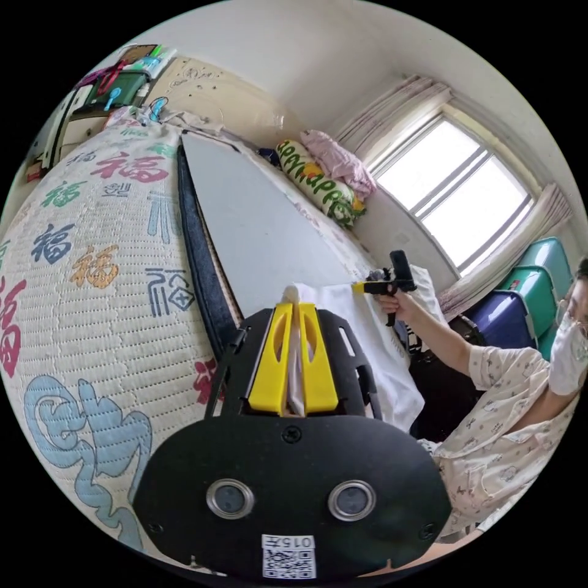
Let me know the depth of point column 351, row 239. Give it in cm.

201 cm.

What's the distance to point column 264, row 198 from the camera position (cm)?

About 77 cm from the camera.

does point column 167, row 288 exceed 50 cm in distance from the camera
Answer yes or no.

No

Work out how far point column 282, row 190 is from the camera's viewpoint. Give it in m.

Somewhere near 1.20 m.

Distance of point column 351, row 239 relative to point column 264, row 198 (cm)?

152 cm or so.

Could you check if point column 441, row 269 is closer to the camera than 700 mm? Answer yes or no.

No

